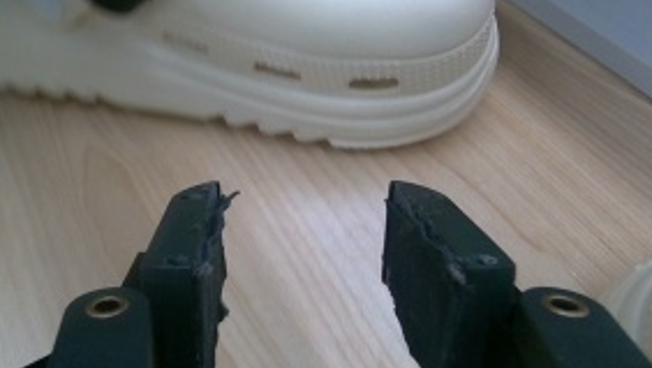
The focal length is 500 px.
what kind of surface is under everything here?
light wood-grain surface

When you look at this picture and think about how far things are from the camera, which would you say is nearer, point <611, 54> or point <403, 54>?
point <403, 54>

From point <403, 54>, how far is point <445, 170> (m)?
roughly 0.052 m

Point <93, 68> to the spot near <239, 24>, how far (m)?
roughly 0.079 m

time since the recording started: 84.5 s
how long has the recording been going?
it's been going for 84.5 seconds.

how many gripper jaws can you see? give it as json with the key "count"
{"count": 2}

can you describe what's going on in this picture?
a dark gripper with its two jaws open is pointing at a cream clog-style shoe. the shoe has a chunky ridged sole and sits on a light wood-grain surface. part of another pale object peeks in at the right edge.

How far is the spot near <239, 24> from me, looking through this camera (m)?
roughly 0.180 m

